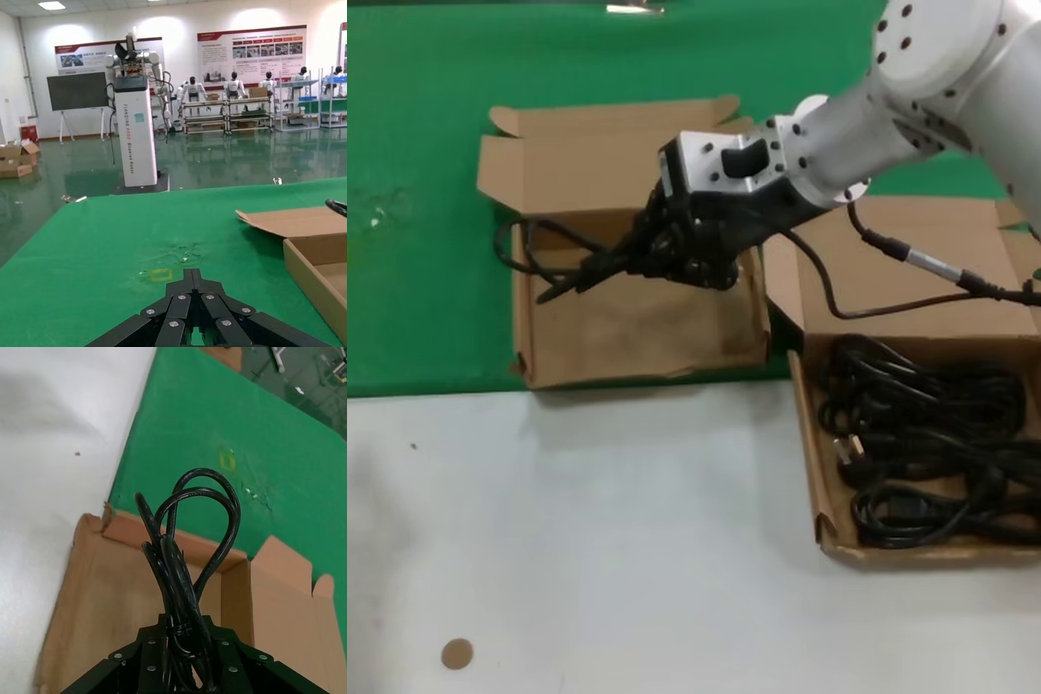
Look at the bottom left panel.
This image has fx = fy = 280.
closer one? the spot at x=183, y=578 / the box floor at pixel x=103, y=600 the spot at x=183, y=578
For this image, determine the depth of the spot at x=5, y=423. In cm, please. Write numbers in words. thirty-four centimetres
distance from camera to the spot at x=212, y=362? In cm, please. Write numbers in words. sixty-three centimetres
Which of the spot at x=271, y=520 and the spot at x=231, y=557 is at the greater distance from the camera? the spot at x=271, y=520
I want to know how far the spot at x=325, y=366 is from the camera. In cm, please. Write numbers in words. three hundred sixty-five centimetres
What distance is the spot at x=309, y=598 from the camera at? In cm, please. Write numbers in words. forty-four centimetres
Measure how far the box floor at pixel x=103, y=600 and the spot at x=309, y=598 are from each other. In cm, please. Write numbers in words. thirty-two centimetres
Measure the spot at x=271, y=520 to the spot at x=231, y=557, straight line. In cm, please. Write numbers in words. seventeen centimetres
